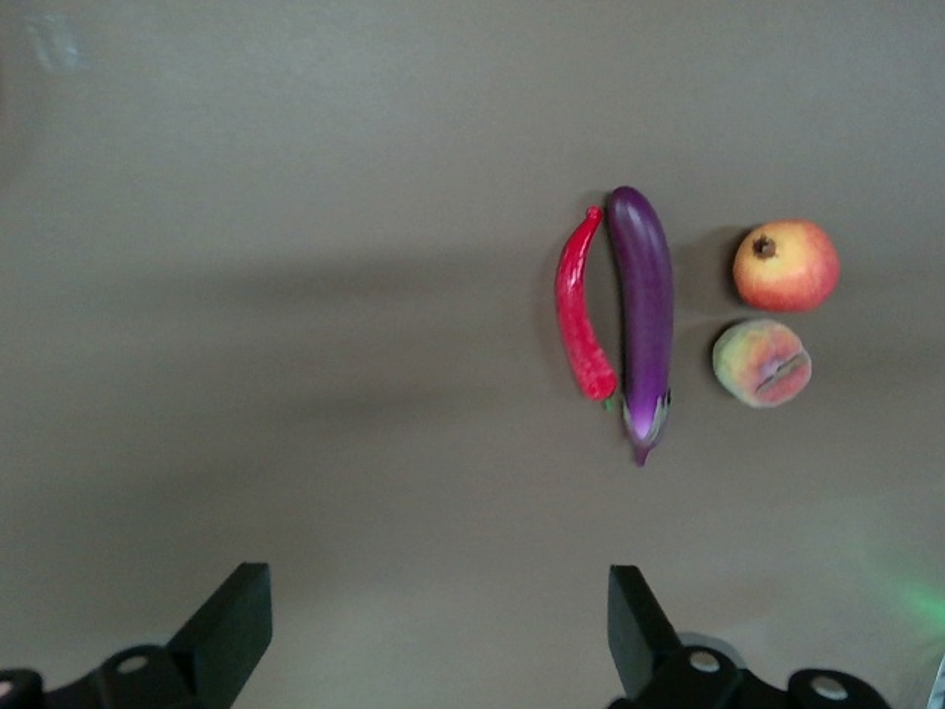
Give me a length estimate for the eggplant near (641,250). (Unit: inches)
9 inches.

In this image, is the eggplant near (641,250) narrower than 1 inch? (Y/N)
N.

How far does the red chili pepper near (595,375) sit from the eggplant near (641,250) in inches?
4 inches.

